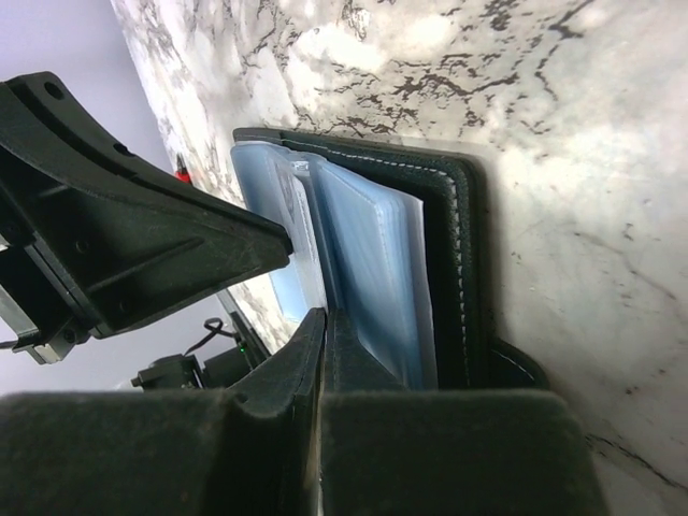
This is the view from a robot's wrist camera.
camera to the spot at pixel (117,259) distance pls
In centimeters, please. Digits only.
17.2
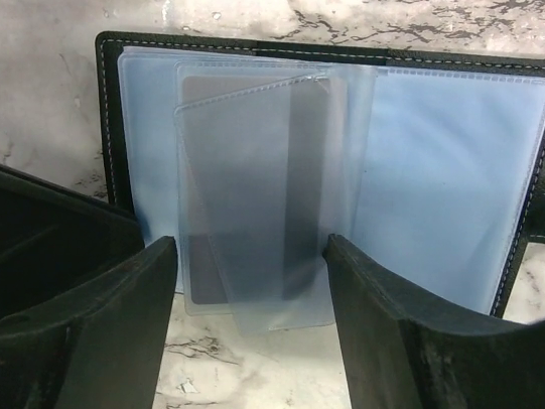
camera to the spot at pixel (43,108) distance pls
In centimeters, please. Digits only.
15.5
